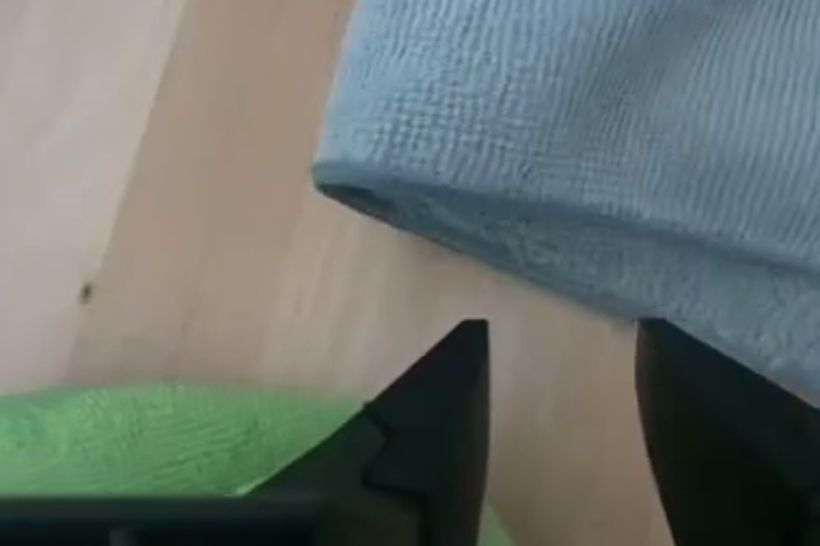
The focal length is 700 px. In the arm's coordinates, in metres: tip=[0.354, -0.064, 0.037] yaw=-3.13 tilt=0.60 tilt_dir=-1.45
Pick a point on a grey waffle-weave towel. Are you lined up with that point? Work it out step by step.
Grey waffle-weave towel: pixel (715, 67)
Where the gripper would land if lowered straight down: (565, 370)
Offset right in the picture ≈ 0.031 m
Offset up in the picture ≈ 0.057 m
Picture right, in the arm's axes = (cos(yaw), sin(yaw)) = (cos(-3.13), sin(-3.13)) = (-1.000, -0.012)
Picture up, in the arm's axes = (-sin(yaw), cos(yaw)) = (0.012, -1.000)
Move = offset right × picture right + offset up × picture up = 0.031 × (-1.000, -0.012) + 0.057 × (0.012, -1.000) = (-0.030, -0.057) m
Target = tip + move = (0.354, -0.064) + (-0.030, -0.057) = (0.324, -0.121) m
Distance to move = √((-0.030)² + (-0.057)²) = 0.064 m
Lined up (within 0.02 m)? 0.064 ≥ 0.02, so no
